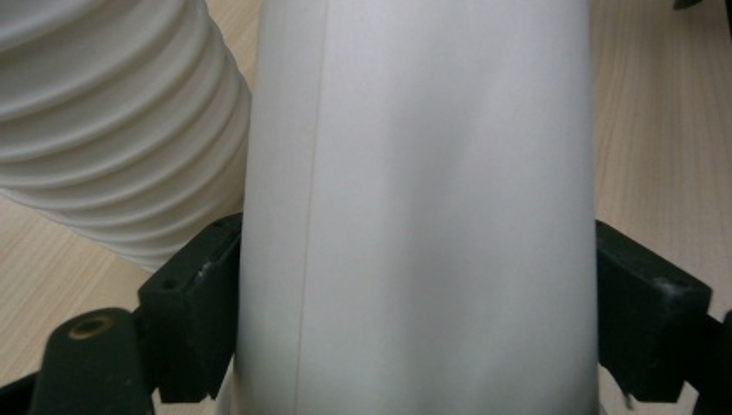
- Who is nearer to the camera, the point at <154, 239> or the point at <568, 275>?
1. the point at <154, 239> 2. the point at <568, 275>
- 2
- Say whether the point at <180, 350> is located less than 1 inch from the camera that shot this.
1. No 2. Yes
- 1
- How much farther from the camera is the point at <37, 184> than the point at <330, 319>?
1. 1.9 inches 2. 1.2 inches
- 1
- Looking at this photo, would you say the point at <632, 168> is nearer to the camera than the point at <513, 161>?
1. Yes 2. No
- 2
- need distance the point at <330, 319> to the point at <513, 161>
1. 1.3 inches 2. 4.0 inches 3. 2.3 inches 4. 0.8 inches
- 1
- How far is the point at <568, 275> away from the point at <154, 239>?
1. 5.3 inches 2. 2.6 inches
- 1
